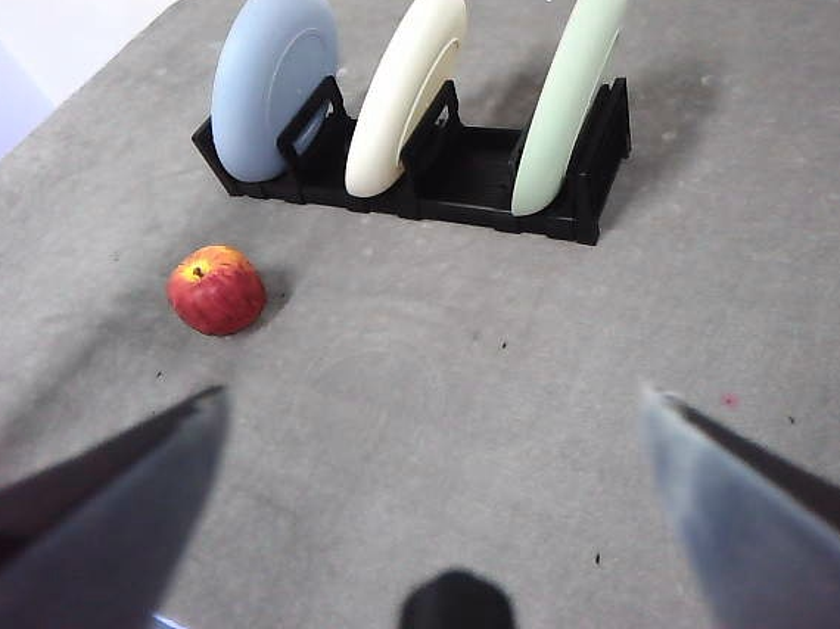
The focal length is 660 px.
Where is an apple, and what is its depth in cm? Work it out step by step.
Pixel: (217, 293)
Endpoints: (187, 256), (245, 325)
Size in pixels = sqrt((245 - 187)^2 + (325 - 256)^2) = 90 px
True size ≈ 7.4 cm
Depth = focal length * true size / size in pixels = 660 * 7.4 / 90 = 54.3 cm
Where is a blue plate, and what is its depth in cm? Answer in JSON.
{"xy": [279, 53], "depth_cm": 56.2}
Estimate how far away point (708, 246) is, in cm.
50.9
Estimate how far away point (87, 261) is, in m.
0.698
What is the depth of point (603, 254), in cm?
53.1
